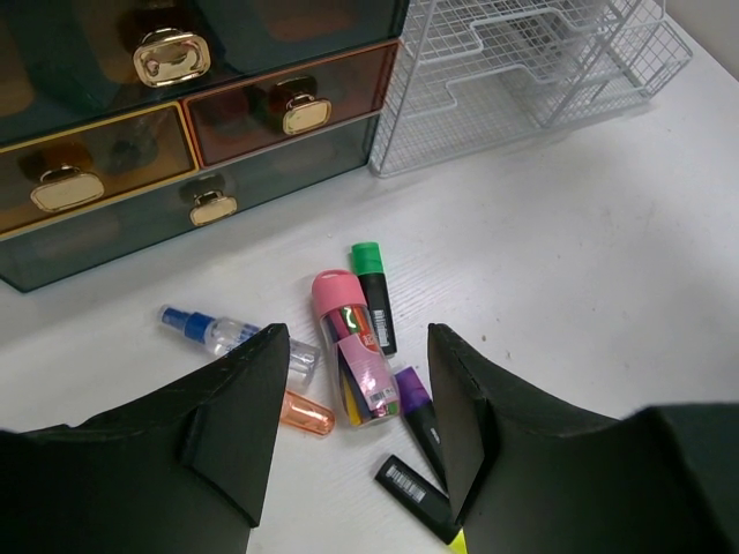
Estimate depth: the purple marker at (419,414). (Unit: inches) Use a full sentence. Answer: In this image, the depth of the purple marker at (419,414) is roughly 14.3 in.
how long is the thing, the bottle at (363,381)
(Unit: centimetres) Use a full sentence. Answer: Lengthwise, the bottle at (363,381) comes in at around 13.2 cm.
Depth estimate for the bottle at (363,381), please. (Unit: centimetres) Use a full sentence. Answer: From the lens, the bottle at (363,381) is about 33.8 cm away.
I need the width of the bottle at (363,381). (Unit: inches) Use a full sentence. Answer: The estimated width of the bottle at (363,381) is 1.5 in.
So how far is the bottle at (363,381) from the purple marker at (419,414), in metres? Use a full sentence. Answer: Measured point to point, the bottle at (363,381) and the purple marker at (419,414) are 0.060 m apart.
